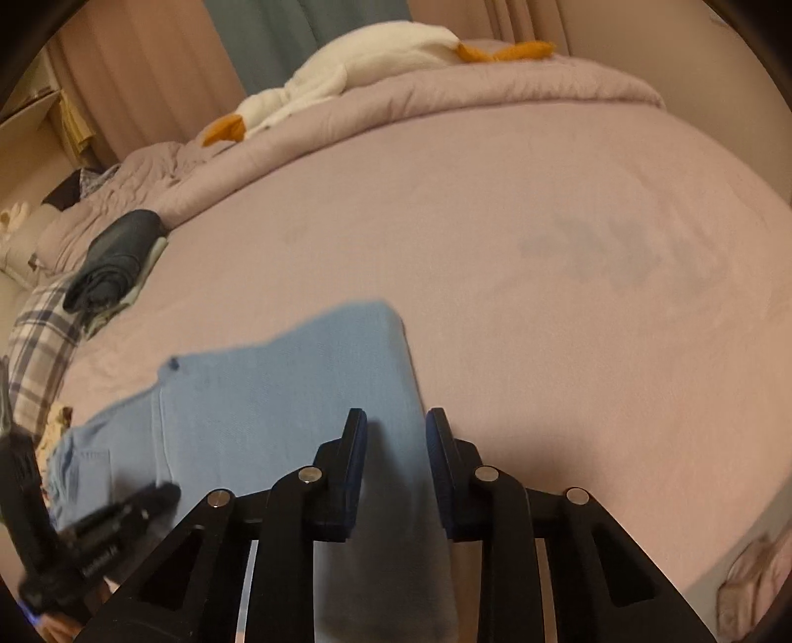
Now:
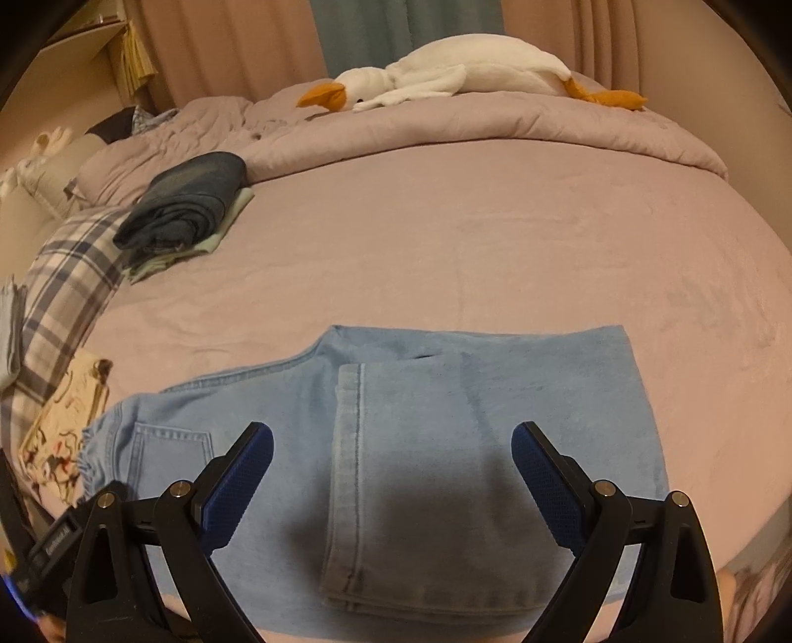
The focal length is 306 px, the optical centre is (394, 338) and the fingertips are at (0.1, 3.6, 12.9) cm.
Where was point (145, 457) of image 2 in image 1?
[79, 473]
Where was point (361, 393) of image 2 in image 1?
[161, 410]
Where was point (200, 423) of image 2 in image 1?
[104, 444]
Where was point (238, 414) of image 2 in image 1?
[121, 434]
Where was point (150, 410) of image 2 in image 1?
[79, 439]
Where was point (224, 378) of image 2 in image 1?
[114, 409]
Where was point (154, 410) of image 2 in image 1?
[81, 438]
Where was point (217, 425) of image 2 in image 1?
[112, 444]
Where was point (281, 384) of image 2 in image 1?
[141, 409]
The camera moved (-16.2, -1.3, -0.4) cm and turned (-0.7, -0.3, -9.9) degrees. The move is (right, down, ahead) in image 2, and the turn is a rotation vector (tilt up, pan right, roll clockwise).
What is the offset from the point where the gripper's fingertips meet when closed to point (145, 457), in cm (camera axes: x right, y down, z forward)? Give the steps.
Same point in image 1: (79, 473)
Lens distortion: too large to triangulate
Estimated depth ≈ 17.8 cm
Right of the camera ≈ -20.9 cm
Down from the camera ≈ 10.0 cm
Offset = (right, down, depth) − fingertips = (-20.9, 10.0, 17.8) − (0.1, 3.6, 12.9) = (-21.0, 6.4, 4.9) cm
Between the fingers? no
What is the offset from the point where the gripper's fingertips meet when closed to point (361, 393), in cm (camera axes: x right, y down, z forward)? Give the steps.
Same point in image 1: (161, 410)
Lens distortion: too large to triangulate
Estimated depth ≈ 18.6 cm
Right of the camera = (x − centre x) × depth ÷ focal length = (361 − 394) × 18.6 ÷ 306 = -2.0 cm
Down from the camera = (y − centre y) × depth ÷ focal length = (393 − 338) × 18.6 ÷ 306 = 3.3 cm
Offset = (right, down, depth) − fingertips = (-2.0, 3.3, 18.6) − (0.1, 3.6, 12.9) = (-2.1, -0.3, 5.7) cm
Between the fingers? no
